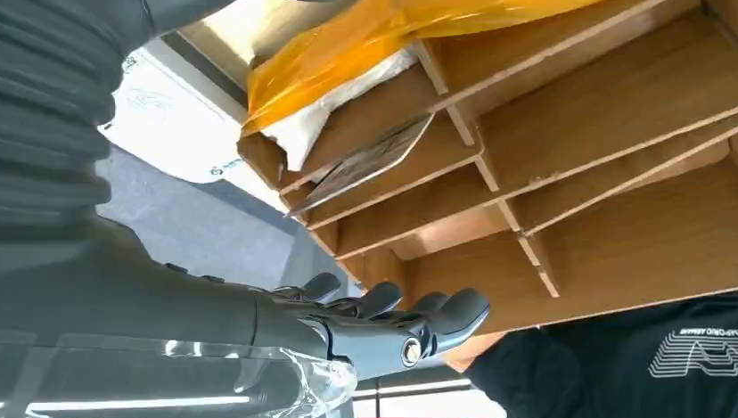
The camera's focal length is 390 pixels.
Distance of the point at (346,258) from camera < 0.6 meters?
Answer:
Yes.
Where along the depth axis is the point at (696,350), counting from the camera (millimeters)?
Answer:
About 631 millimeters.
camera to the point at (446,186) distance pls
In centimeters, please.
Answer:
Its depth is about 20.8 centimeters.
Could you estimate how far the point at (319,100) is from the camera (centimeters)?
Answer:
18.9 centimeters, roughly.
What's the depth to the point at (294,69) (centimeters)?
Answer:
19.1 centimeters or so.
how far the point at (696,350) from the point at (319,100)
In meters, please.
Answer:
Looks like 0.774 meters.
